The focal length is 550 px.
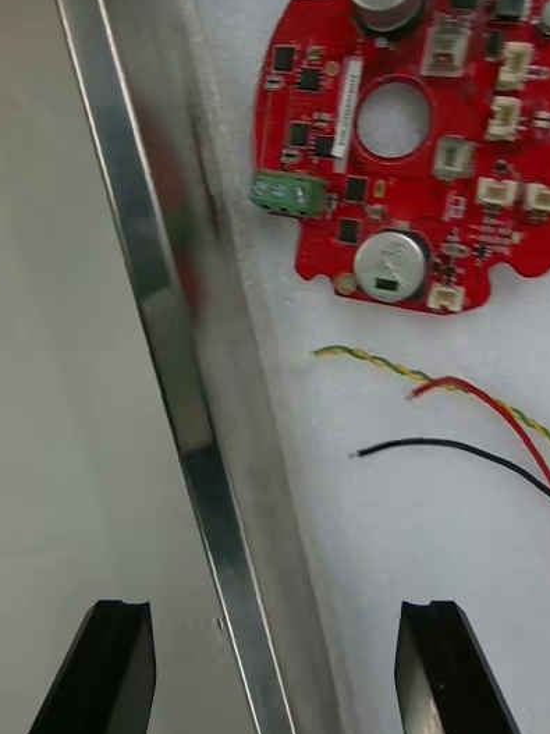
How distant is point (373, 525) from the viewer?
0.167 meters

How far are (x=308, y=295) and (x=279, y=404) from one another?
0.033 meters

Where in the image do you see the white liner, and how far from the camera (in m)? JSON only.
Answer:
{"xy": [373, 574], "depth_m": 0.171}

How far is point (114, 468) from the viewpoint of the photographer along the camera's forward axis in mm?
178

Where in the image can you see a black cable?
(461, 444)

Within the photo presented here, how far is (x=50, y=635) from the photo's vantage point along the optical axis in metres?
0.199

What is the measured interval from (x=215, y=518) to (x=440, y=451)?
0.066 m

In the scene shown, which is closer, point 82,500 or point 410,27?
point 410,27

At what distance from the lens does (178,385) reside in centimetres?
13.6

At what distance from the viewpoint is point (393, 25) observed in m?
0.123

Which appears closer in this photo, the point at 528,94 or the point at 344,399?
the point at 528,94

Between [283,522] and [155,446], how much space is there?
0.046 m

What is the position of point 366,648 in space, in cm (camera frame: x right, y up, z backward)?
(2.9, -9.0, -17.8)

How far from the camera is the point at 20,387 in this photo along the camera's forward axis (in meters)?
0.176

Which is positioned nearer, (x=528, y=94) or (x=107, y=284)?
(x=528, y=94)

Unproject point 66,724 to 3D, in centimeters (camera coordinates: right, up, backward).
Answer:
(-2.9, -5.0, -7.8)

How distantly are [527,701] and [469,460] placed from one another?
8.4 centimetres

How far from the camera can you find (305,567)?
0.567 ft

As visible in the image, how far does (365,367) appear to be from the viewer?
15.5 cm
